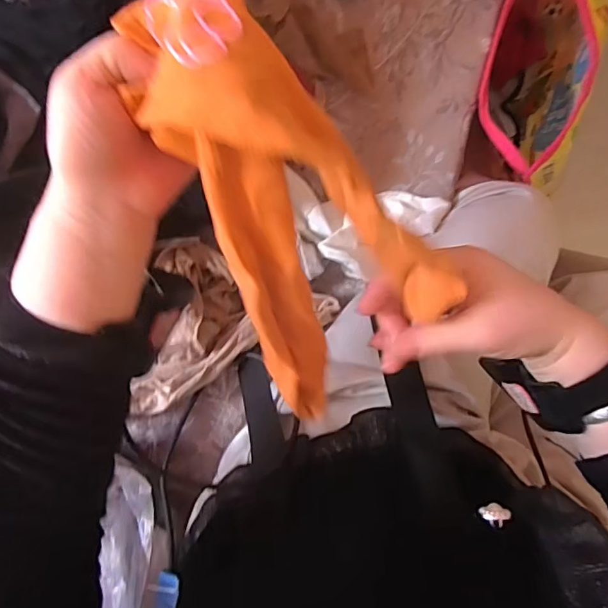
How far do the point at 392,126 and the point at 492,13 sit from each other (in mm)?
173

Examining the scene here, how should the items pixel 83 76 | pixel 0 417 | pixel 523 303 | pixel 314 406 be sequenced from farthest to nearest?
pixel 314 406 → pixel 523 303 → pixel 0 417 → pixel 83 76

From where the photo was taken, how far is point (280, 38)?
462 mm

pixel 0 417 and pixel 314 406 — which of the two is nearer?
pixel 0 417

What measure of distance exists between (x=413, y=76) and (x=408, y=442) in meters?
0.379

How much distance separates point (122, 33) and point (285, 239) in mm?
130

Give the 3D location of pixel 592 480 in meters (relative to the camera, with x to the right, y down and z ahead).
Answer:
(0.192, 0.115, 0.339)

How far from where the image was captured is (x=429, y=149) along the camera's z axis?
1.736 feet

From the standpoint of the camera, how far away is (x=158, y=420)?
0.520m

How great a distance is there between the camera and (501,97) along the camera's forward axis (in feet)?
2.762

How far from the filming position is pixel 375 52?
1.611ft

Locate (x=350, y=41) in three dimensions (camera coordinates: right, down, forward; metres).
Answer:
(0.048, -0.268, 0.466)

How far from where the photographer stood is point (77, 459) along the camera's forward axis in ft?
0.876

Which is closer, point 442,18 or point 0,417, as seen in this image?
point 0,417

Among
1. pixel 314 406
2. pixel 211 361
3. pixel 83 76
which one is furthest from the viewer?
pixel 211 361

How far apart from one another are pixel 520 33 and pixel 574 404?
2.431 ft

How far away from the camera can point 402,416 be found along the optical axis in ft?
1.283

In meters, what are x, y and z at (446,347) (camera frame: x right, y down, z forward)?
(0.084, 0.024, 0.293)

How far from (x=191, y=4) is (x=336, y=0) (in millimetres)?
340

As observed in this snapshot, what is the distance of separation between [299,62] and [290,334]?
1.026ft

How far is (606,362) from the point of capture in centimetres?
29.8

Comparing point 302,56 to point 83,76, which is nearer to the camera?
point 83,76

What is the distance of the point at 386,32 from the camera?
49.0 cm
